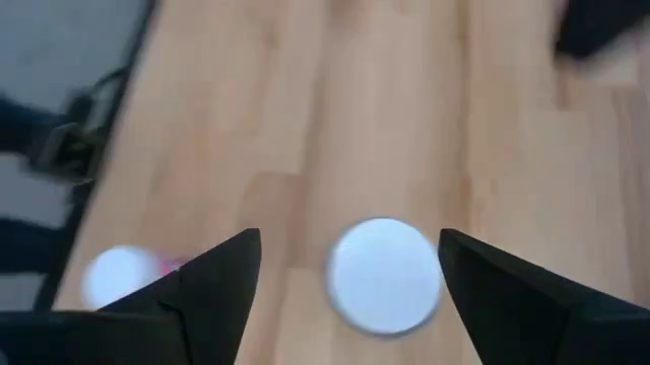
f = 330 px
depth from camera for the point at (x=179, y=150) approximately 31.4 centimetres
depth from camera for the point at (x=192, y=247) approximately 28.2 centimetres
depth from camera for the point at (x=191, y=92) approximately 33.3 centimetres
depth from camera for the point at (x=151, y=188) approximately 30.5 centimetres
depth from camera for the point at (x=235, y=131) approximately 31.2 centimetres
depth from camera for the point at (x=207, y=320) approximately 6.8 centimetres
